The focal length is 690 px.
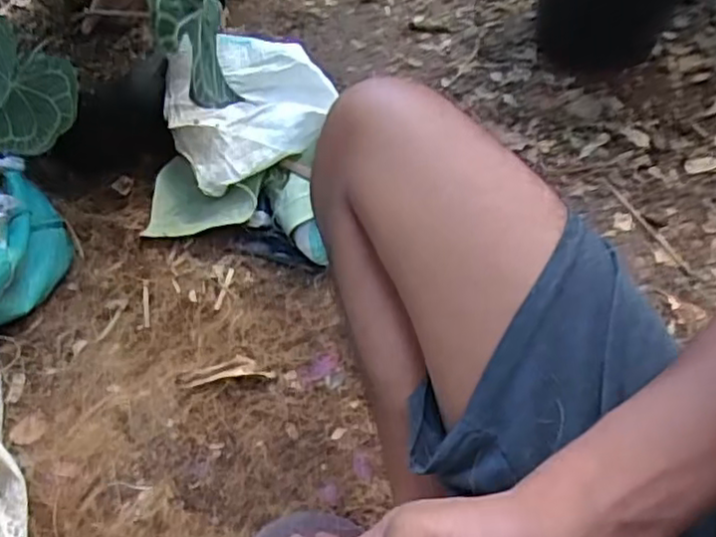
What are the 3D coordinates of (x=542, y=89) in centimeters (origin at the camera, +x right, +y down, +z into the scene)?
(29.0, -28.6, 118.4)

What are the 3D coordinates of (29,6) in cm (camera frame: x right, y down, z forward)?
(-42.8, -34.2, 86.7)

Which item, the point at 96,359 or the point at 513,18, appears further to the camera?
the point at 513,18

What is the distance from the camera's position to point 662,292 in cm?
93.9

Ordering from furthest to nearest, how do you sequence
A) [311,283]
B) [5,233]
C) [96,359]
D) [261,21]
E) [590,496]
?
1. [261,21]
2. [311,283]
3. [96,359]
4. [5,233]
5. [590,496]

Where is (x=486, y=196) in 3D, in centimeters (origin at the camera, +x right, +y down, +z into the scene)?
(8.6, -4.9, 49.3)

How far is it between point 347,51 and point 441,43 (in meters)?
0.173

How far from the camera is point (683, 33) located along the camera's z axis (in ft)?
4.204

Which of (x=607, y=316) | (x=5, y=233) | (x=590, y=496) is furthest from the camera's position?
(x=5, y=233)

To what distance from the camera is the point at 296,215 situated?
2.879ft

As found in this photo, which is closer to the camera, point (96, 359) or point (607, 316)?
point (607, 316)

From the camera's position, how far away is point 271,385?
81.2cm

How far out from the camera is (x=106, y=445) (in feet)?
2.412

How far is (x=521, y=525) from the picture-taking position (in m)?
0.307

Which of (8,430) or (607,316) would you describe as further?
(8,430)

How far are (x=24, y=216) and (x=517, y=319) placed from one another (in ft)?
1.911

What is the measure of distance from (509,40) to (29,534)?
108.6 centimetres

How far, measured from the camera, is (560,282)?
48.1 centimetres

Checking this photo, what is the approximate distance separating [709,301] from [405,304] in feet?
1.853

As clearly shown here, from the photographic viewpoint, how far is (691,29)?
4.229ft

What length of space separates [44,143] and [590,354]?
629 mm

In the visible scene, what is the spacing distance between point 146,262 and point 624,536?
71.0cm

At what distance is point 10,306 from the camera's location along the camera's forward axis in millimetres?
758
